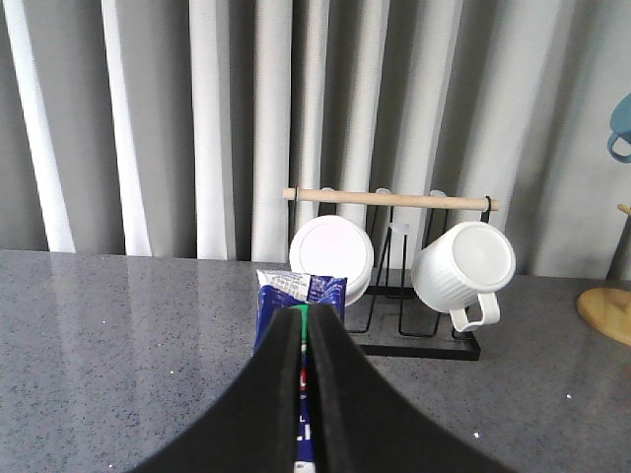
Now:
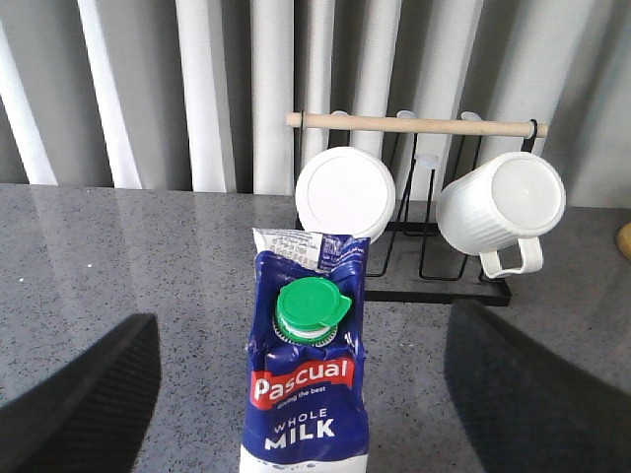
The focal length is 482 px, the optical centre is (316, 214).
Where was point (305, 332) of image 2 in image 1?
hidden
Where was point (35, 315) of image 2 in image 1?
[55, 364]
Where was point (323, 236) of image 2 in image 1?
[311, 276]
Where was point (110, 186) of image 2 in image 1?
[123, 254]
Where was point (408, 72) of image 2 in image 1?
[387, 157]
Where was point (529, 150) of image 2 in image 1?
[486, 221]
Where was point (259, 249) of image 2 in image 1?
[262, 284]
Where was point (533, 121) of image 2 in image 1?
[488, 198]
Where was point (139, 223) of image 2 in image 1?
[148, 285]
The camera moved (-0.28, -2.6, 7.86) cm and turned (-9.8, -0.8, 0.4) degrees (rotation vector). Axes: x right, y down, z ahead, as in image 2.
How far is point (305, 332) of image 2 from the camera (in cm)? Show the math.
In image 1: hidden, so can't triangulate
Depth by eye ≈ 21.9 cm
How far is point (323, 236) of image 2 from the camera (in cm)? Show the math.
In image 1: (311, 276)
Lens distortion: small
Without the rotation = (311, 276) rotated by (9.8, 0.8, -0.4) degrees = (318, 193)
Parallax in y = 193 − 236 = -43 px
Pixels from centre = 193 − 214 = -21 px
Depth = (focal length × move down − pixels from centre × move ahead) ÷ parallax = (482 × (-2.6) − (-21) × 7.86) ÷ (-43) = (-1253.2 − (-165.06)) ÷ (-43) = -1088.14 ÷ (-43) = 25.3 cm
